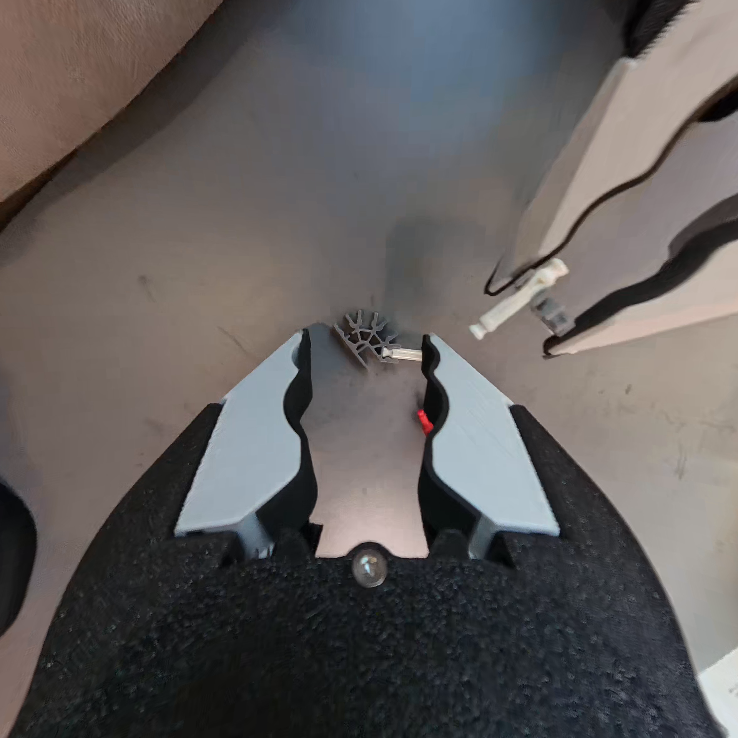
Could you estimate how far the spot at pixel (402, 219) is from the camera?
Somewhere near 0.146 m.
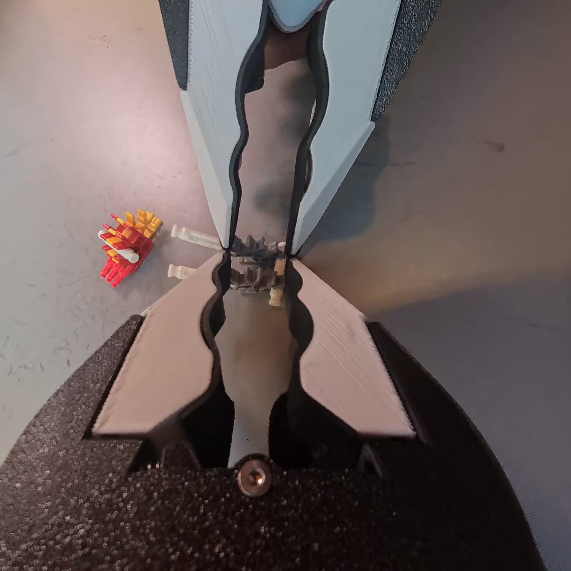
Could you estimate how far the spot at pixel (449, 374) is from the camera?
Somewhere near 0.129 m.
